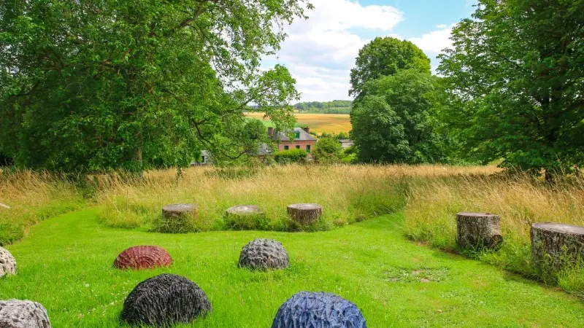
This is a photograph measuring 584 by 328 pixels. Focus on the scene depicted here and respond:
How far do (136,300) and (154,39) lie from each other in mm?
11125

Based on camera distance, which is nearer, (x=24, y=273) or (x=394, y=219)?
(x=24, y=273)

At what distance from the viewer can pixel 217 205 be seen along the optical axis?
10719 mm

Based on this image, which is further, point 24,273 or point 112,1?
point 112,1

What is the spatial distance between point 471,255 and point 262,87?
12290mm

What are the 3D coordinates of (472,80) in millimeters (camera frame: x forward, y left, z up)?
(14672, -6632, 3068)

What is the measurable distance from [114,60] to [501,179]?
12.2 meters

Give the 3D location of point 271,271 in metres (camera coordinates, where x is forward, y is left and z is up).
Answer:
(5.54, 0.28, -1.49)

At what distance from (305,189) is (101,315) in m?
8.13

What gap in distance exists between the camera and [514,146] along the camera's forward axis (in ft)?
37.5

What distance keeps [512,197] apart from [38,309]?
27.2 ft

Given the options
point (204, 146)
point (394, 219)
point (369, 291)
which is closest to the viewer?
point (369, 291)

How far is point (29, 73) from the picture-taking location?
13.6 meters

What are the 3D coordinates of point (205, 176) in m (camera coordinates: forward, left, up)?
(14.03, 3.04, -0.45)

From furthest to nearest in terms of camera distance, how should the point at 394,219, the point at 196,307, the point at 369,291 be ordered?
the point at 394,219 > the point at 369,291 > the point at 196,307

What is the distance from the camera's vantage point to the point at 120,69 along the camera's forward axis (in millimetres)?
14469

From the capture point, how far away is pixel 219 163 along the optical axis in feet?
55.8

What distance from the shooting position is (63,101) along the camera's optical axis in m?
13.8

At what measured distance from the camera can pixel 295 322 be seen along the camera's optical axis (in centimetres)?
293

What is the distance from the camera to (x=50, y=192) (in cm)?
1250

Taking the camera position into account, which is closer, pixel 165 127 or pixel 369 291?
pixel 369 291

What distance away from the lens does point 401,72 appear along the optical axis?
3062 cm

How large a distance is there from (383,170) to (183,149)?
771cm
